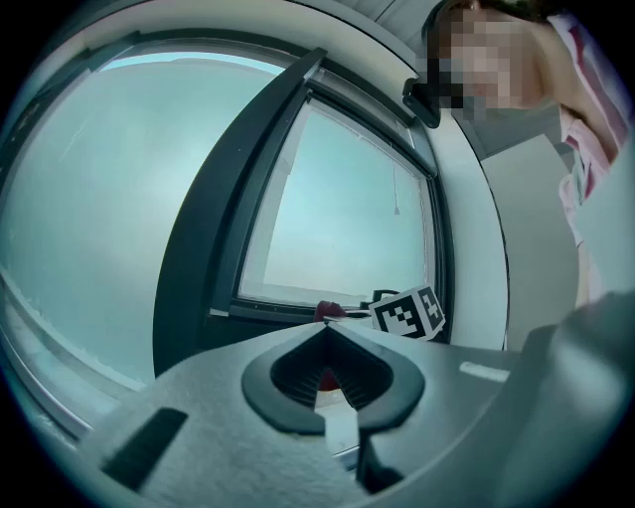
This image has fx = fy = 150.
Give me the depth of the spot at pixel (x=210, y=190). I need it in cm. Roughly is fine. Reply in plain English.
From the lens, the spot at pixel (x=210, y=190) is about 21 cm away.
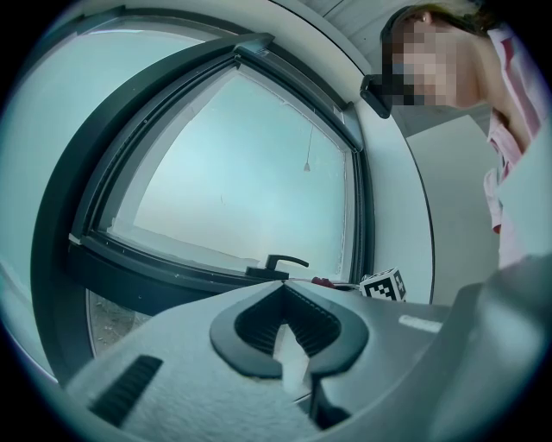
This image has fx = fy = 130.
Give me the depth of the spot at pixel (x=202, y=306). I need it in cm. Roughly is fine. Reply in plain English.
From the lens, the spot at pixel (x=202, y=306) is about 7 cm away.
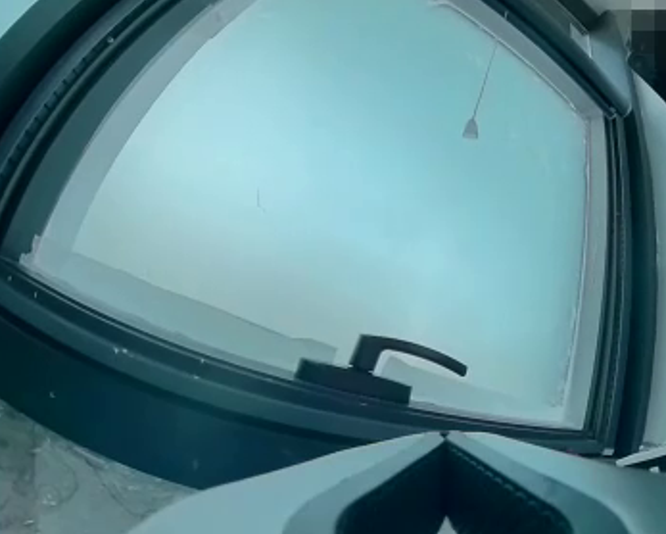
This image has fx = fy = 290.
Give me the depth of the spot at pixel (x=367, y=54). I need it in cm. Roughly is fine. Reply in plain English.
From the lens, the spot at pixel (x=367, y=54) is about 40 cm away.
